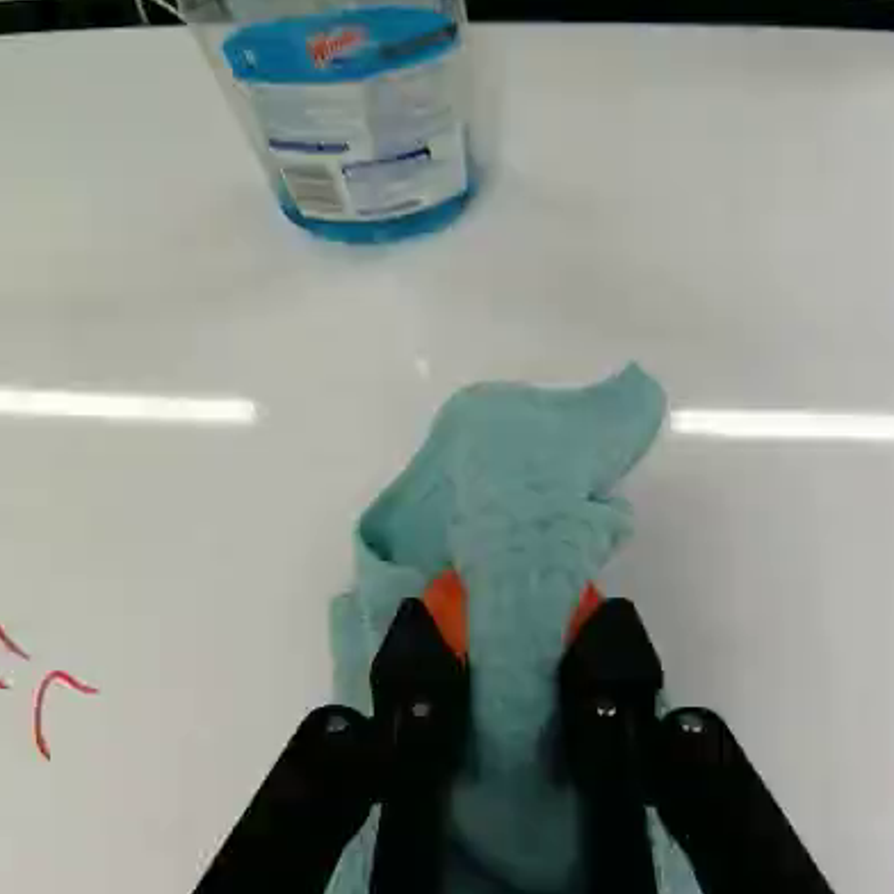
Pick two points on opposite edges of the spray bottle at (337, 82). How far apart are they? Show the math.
Physical size ≈ 10.5 cm
Opposite edges: (222, 82), (470, 82)
Size in the image = 470 − 222 = 248 px
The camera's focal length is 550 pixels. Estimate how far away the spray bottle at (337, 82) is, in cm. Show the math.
Depth = focal length × physical size / size in the image = 550 × 10.5 / 248 = 23.3 cm
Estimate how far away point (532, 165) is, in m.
0.326
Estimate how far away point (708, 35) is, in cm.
35.5
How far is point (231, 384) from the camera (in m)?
0.287
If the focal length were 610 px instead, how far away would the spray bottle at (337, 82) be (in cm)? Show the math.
Depth = focal length × physical size / size in the image = 610 × 10.5 / 248 = 25.8 cm
